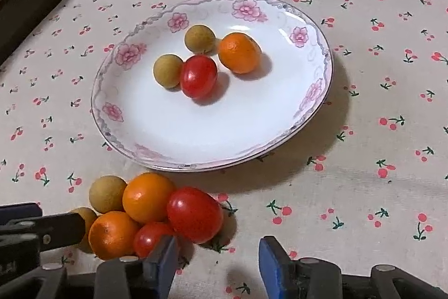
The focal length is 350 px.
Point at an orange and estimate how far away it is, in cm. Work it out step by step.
Position in the image: (146, 195)
Endpoints: (139, 222), (155, 172)
Span in the image = √((155 - 139)² + (222 - 172)²) = 52 px
True span ≈ 3.4 cm
Distance from the camera = focal length × true span / span in the image = 350 × 3.4 / 52 = 22.9 cm
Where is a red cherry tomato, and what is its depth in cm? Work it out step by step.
Position in the image: (196, 216)
Endpoints: (169, 199), (219, 229)
Span in the image = √((219 - 169)² + (229 - 199)²) = 58 px
True span ≈ 3.6 cm
Distance from the camera = focal length × true span / span in the image = 350 × 3.6 / 58 = 21.7 cm
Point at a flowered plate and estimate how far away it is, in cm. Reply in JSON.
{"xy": [165, 131], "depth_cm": 26.8}
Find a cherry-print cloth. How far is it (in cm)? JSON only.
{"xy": [428, 160], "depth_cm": 21.6}
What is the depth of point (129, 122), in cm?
27.0
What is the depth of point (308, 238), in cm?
21.2
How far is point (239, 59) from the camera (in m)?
0.265
